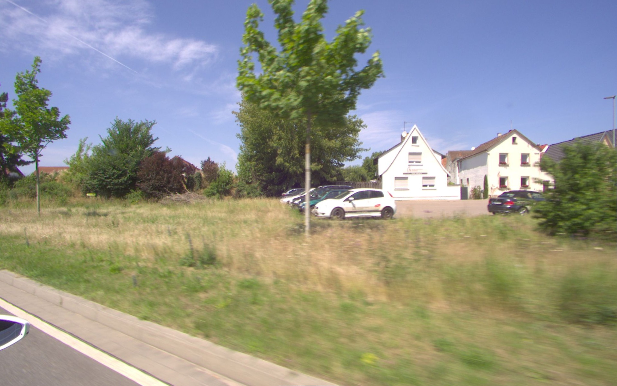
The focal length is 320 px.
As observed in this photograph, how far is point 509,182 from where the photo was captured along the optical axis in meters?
38.0

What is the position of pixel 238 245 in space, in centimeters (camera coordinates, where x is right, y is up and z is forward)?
(-140, -89, 625)

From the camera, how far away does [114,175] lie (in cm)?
2985

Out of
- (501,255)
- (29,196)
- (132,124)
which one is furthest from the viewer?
(132,124)

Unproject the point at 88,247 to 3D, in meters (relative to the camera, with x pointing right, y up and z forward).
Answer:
(-5.65, -1.20, 8.09)

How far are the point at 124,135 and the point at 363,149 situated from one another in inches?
1004

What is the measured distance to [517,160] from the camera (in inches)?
1503

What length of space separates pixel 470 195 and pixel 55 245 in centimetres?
4633

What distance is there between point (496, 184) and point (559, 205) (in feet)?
110

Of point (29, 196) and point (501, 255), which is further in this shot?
point (29, 196)

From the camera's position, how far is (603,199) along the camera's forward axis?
709 centimetres

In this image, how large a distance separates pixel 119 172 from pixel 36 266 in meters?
28.1

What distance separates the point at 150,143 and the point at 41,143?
21.3 meters

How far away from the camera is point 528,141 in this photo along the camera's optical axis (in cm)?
3840

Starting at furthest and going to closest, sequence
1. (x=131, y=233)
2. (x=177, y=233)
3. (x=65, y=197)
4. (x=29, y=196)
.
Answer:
(x=29, y=196)
(x=65, y=197)
(x=131, y=233)
(x=177, y=233)

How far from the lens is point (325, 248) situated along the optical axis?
5799 mm

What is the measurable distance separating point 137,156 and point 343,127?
30.2 m

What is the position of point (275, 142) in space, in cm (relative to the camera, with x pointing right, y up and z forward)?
(-296, 479, 2821)

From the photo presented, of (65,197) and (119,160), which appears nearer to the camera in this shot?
(65,197)

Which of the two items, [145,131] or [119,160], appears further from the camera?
[145,131]

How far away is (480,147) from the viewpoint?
46.5 metres

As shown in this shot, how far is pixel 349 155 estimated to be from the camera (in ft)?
102

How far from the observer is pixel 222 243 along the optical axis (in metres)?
6.34
